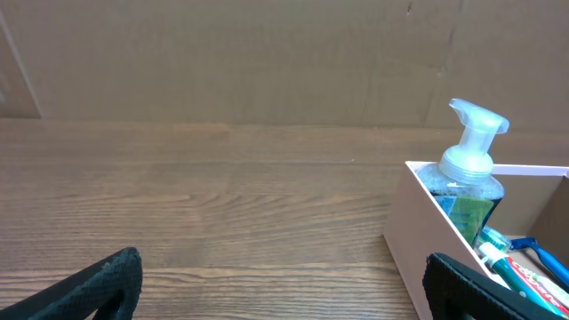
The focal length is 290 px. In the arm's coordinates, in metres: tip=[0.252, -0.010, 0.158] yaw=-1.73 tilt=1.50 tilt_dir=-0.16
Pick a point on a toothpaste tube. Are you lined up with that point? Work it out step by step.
Toothpaste tube: pixel (516, 276)
Going straight down, the gripper lands: below the image
Gap right in the image ≈ 0.239 m
Gap up in the image ≈ 0.124 m
Image right, in the arm's axes = (cos(yaw), sin(yaw)) = (cos(-1.73), sin(-1.73)) = (-0.159, -0.987)
Image up, in the arm's axes = (-sin(yaw), cos(yaw)) = (0.987, -0.159)
Move = gap right × image right + gap up × image up = 0.239 × (-0.159, -0.987) + 0.124 × (0.987, -0.159) = (0.084, -0.256) m
Goal = tip + move = (0.252, -0.010) + (0.084, -0.256) = (0.336, -0.266) m
Length of the move = √(0.084² + (-0.256)²) = 0.269 m
Lined up (within 0.02 m)? 0.269 ≥ 0.02, so no
